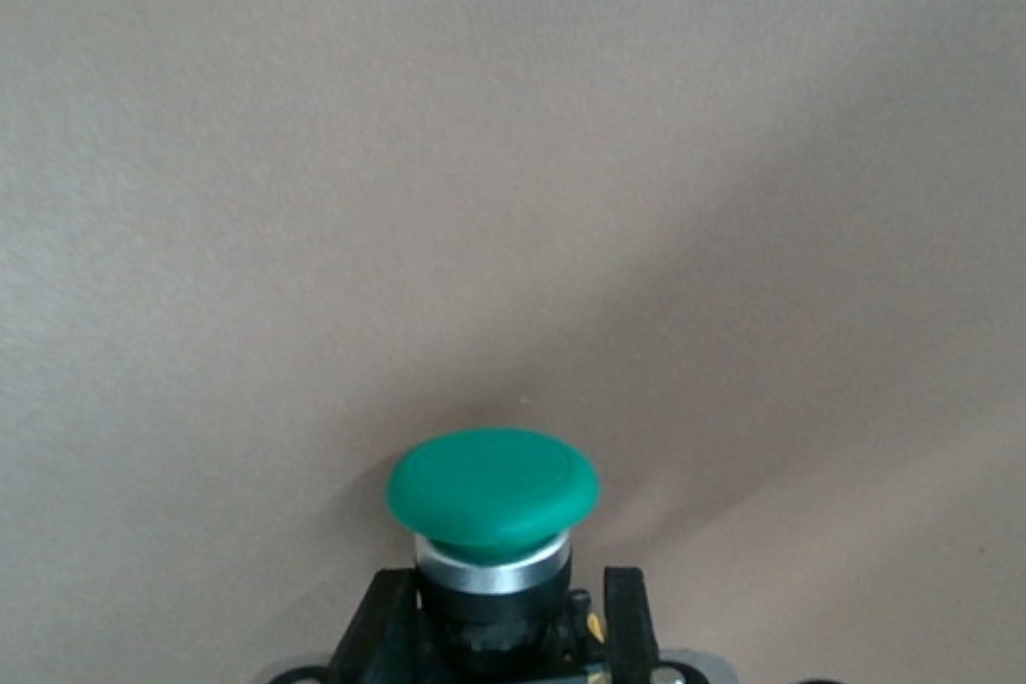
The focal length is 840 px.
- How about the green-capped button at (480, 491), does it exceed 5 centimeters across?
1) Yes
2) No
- 2
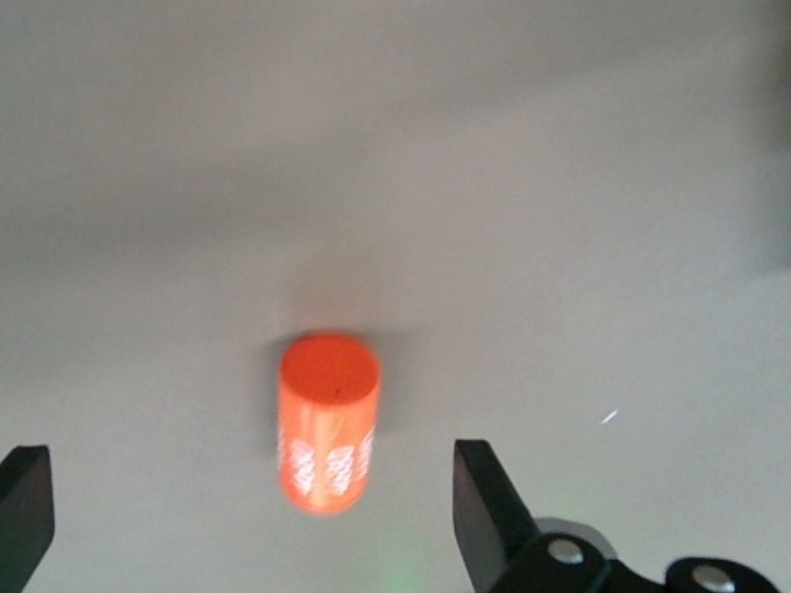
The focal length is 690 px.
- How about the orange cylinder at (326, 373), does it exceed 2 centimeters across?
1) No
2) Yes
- 2
